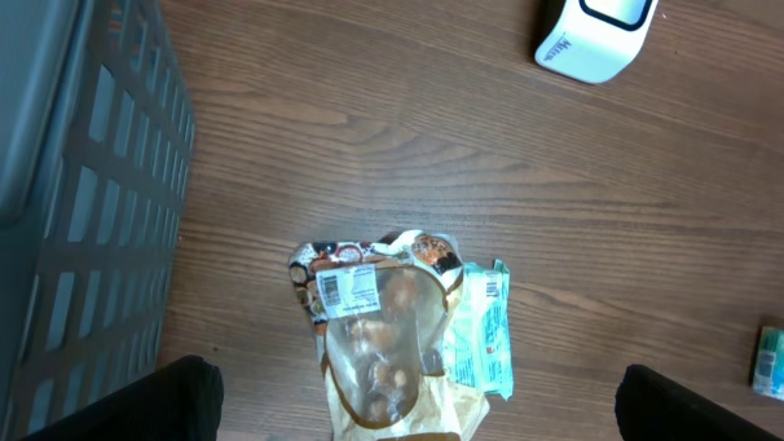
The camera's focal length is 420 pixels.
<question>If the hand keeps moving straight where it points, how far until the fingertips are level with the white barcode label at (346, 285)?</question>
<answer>Around 0.217 m.</answer>
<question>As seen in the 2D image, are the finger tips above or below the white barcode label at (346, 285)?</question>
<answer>Below.</answer>
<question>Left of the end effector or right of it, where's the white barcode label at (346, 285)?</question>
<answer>Left.</answer>
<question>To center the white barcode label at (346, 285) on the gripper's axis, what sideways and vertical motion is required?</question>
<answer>0.057 m to the left, 0.115 m down.</answer>
